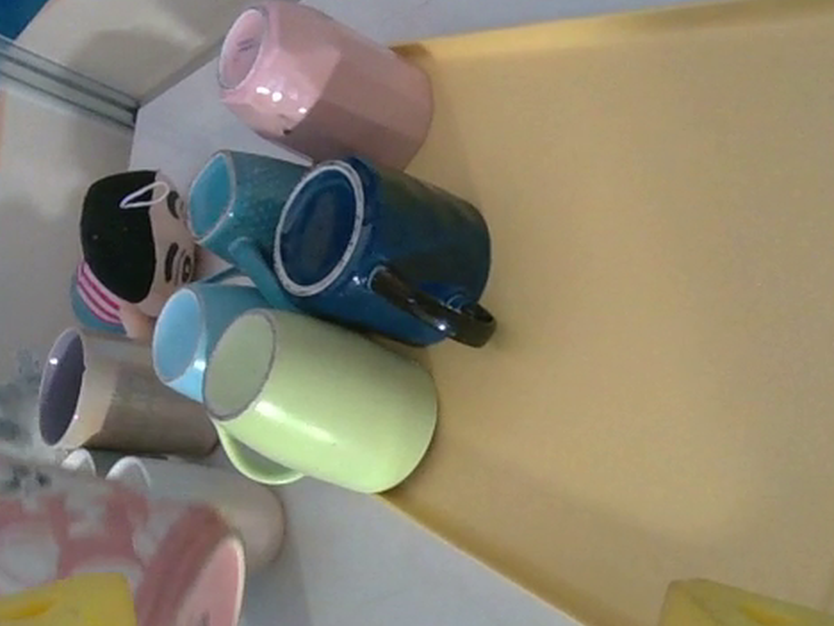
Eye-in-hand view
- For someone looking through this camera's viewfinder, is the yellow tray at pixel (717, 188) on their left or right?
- right
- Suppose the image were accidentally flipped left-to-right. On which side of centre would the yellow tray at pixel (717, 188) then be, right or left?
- left
